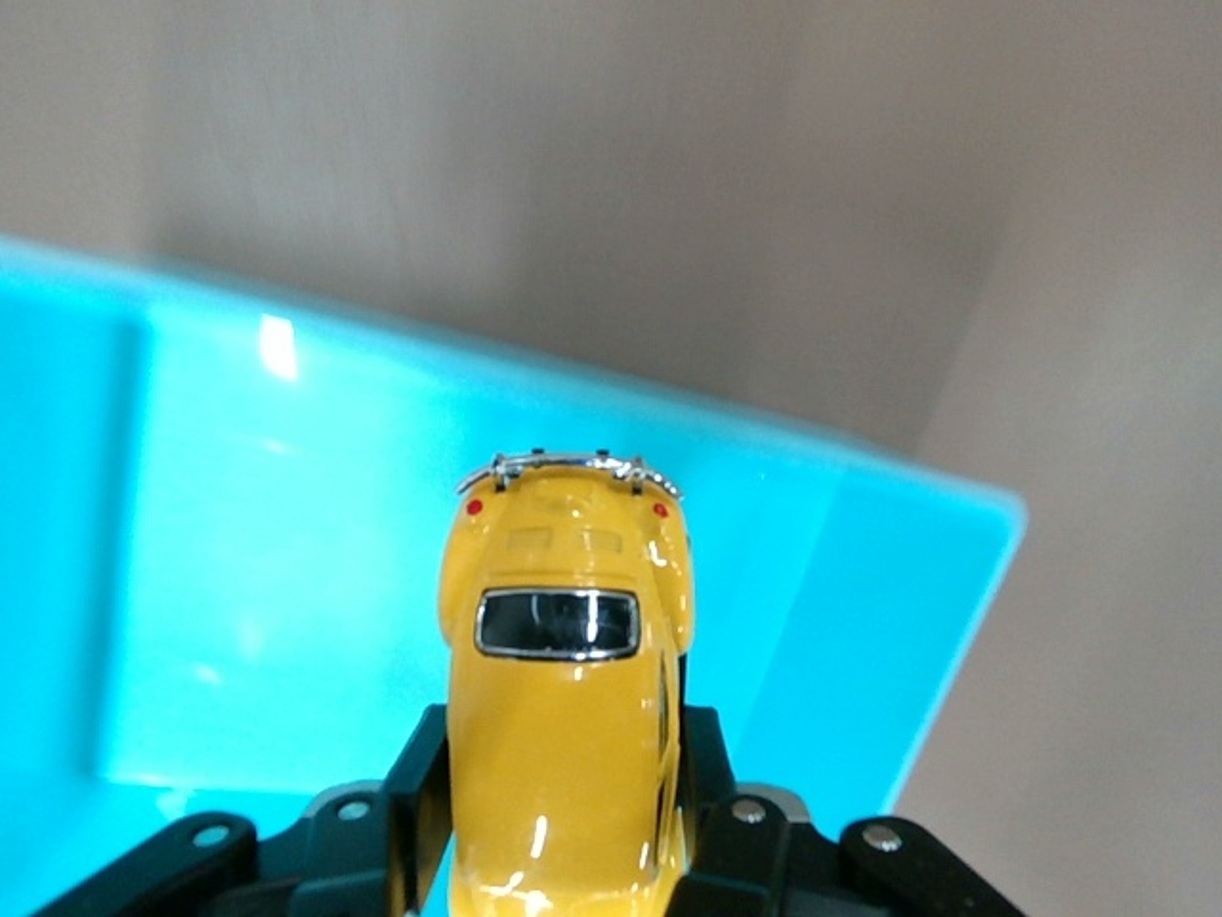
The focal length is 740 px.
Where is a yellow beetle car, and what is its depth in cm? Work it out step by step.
Location: (566, 572)
Edges: (451, 683), (680, 683)
Apparent size = 680 - 451 = 229 px
Actual size ≈ 3.9 cm
Depth = focal length · actual size / apparent size = 740 · 3.9 / 229 = 12.6 cm
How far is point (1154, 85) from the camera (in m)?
0.324
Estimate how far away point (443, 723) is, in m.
0.151
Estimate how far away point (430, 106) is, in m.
0.265
